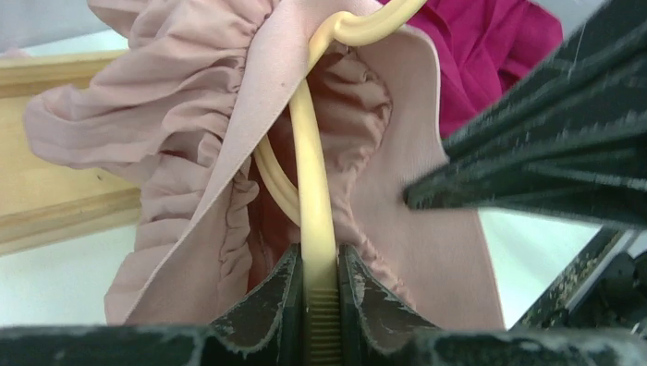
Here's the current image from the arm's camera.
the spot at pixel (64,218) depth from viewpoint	415 mm.
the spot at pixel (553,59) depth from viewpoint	106 mm.
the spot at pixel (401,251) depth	166 mm.
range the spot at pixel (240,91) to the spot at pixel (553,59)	102 mm.
